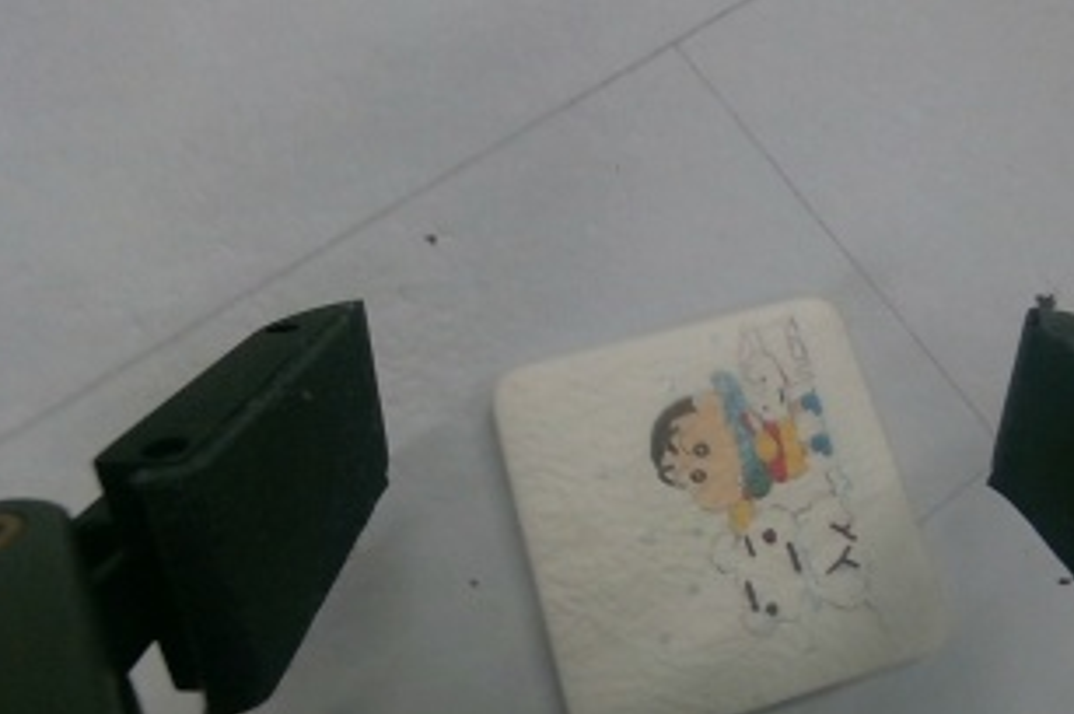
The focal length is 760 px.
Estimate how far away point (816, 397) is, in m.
0.12
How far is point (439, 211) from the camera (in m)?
0.13
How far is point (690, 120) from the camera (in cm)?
13.6
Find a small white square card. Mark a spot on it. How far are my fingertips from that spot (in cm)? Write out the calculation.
Where the fingertips would meet: at (674, 384), depth ≈ 10.8 cm
Small white square card: at (715, 519), depth ≈ 11.7 cm
Forward = object depth - fingertip depth = 11.7 - 10.8 = 0.9 cm
Right of the fingertips ≈ 0.7 cm
Down from the fingertips ≈ 2.0 cm
Distance = sqrt(forward^2 + right^2 + down^2) = sqrt(0.9^2 + 0.7^2 + 2.0^2) = 2.3 cm
